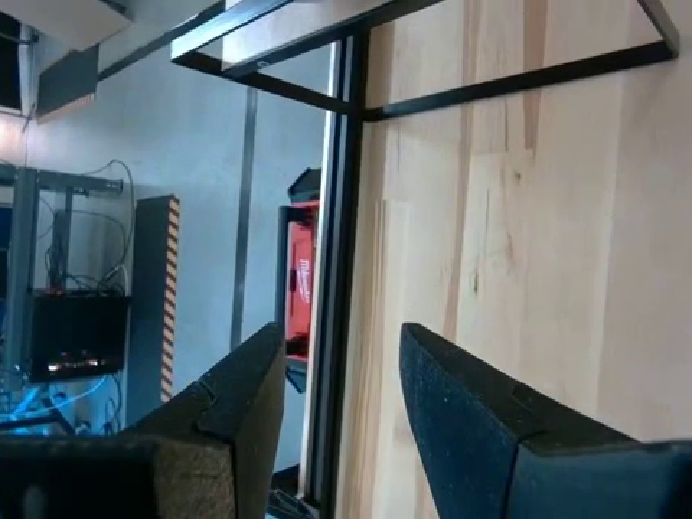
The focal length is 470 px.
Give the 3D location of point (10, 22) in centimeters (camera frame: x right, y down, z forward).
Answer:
(-292.0, -207.2, 380.9)

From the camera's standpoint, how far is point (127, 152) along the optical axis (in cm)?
270.4

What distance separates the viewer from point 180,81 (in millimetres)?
2331

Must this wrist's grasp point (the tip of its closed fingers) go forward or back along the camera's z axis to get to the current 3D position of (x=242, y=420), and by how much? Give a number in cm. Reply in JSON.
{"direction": "back", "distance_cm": 4.8}

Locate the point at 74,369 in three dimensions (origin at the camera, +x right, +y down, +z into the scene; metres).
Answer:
(-1.471, 0.598, 2.393)

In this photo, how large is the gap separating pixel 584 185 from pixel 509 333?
0.099m

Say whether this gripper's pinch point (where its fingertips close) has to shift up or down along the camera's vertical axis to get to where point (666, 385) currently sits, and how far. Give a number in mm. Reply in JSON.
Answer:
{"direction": "down", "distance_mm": 45}

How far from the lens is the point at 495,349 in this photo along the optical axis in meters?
0.310

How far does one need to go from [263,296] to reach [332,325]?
1.470m

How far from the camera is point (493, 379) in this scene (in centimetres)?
7.8

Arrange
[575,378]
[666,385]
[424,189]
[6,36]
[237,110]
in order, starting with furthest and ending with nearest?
[6,36], [237,110], [424,189], [575,378], [666,385]

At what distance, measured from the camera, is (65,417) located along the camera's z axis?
308.0 cm

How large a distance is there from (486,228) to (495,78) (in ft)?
0.327

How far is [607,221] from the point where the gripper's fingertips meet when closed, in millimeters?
221

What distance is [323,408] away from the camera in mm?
387

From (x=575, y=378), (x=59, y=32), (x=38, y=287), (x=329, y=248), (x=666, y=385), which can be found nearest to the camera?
(x=666, y=385)

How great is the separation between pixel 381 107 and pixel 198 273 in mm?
1910

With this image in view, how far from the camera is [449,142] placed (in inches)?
13.34

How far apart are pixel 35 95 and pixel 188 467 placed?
5180mm

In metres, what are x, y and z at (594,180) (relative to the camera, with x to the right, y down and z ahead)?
(0.141, -0.045, 0.277)

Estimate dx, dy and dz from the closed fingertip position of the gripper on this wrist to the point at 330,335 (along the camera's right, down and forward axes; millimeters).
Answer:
(-14, 42, 275)

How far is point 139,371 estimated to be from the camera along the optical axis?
245.3cm

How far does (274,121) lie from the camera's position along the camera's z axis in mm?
1820

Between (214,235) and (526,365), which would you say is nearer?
(526,365)

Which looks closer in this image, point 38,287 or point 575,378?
point 575,378

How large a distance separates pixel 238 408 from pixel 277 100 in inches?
74.03

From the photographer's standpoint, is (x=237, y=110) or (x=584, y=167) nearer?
(x=584, y=167)
